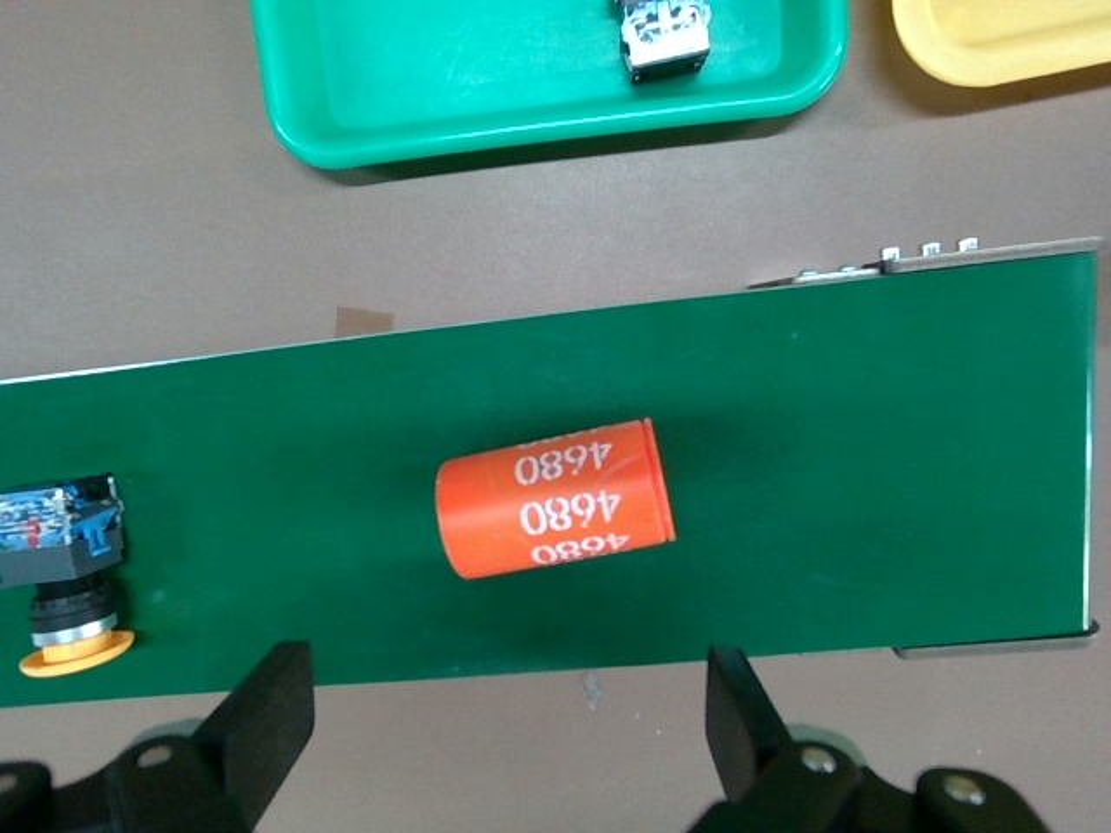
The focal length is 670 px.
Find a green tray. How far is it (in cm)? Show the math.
Position in the image: (368, 82)
Edges: (262, 84), (830, 84)
Size in pixels = 830 - 262 = 568 px
True size ≈ 24.7 cm
Distance = focal length * true size / size in pixels = 670 * 24.7 / 568 = 29.1 cm
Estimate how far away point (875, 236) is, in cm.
31.0
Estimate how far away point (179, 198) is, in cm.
33.4
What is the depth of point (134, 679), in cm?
30.1
